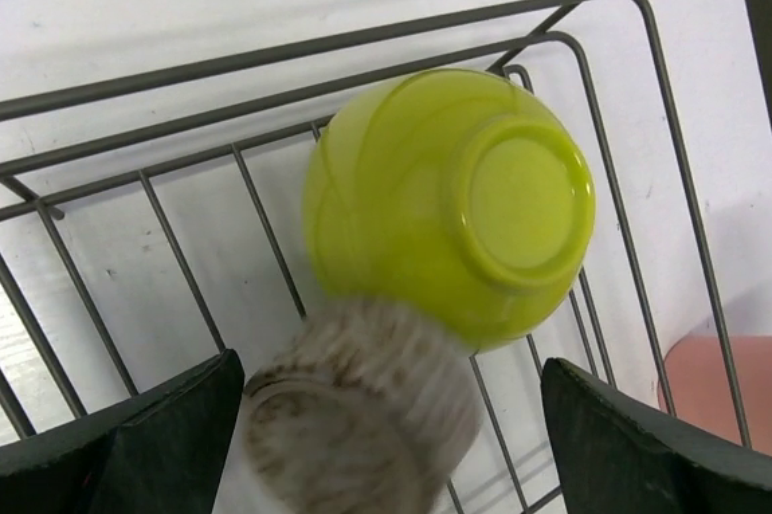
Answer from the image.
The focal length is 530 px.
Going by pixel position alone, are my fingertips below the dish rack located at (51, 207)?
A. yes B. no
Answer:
A
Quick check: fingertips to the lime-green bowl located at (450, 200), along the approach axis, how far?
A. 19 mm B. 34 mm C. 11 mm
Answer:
B
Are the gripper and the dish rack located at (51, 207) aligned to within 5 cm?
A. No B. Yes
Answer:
A
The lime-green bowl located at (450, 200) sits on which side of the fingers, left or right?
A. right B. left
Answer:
A
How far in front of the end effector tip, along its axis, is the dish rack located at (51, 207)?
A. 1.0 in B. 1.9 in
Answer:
B
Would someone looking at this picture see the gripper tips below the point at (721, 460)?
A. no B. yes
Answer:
A
